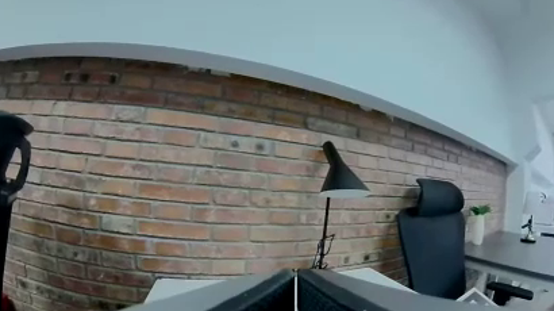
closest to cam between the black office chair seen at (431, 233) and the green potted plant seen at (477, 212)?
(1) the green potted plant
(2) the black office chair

2

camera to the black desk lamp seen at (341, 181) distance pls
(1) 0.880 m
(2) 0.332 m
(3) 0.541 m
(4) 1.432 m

3

